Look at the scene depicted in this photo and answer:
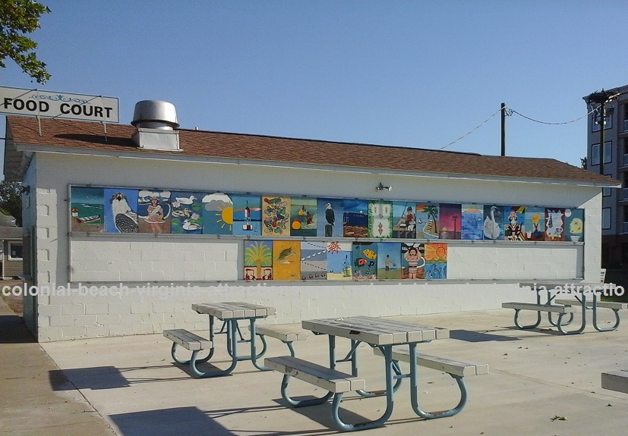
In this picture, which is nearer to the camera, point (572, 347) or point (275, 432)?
point (275, 432)

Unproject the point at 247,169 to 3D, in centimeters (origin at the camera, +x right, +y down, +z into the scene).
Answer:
(-136, -100, 1347)

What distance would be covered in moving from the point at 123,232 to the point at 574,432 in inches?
350

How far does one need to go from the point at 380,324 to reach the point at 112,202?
7.14 m

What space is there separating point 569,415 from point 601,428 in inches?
19.3

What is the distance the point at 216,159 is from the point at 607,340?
26.1 feet

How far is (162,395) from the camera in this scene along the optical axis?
750cm

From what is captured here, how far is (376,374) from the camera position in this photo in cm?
847

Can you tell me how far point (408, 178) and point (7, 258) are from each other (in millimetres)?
28035

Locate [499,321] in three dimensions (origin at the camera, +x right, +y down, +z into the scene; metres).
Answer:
(4.01, 2.25, 14.20)

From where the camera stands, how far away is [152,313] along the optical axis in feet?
41.1

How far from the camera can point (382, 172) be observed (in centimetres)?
1464

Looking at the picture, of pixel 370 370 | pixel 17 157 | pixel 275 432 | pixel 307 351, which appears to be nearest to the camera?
pixel 275 432

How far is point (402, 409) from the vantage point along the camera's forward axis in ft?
22.2

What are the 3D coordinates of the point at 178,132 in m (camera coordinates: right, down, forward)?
(-2.73, -1.72, 13.16)

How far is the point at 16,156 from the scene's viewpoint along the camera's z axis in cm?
1477

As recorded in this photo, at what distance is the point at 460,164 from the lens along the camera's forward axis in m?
17.2

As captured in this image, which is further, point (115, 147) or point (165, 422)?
point (115, 147)

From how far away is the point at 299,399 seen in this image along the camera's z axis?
23.5 ft

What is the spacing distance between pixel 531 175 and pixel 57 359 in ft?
39.9

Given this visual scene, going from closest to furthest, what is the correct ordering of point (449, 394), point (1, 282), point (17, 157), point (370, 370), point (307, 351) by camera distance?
point (449, 394)
point (370, 370)
point (307, 351)
point (17, 157)
point (1, 282)

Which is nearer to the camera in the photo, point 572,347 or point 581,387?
point 581,387

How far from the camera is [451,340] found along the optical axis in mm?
11375
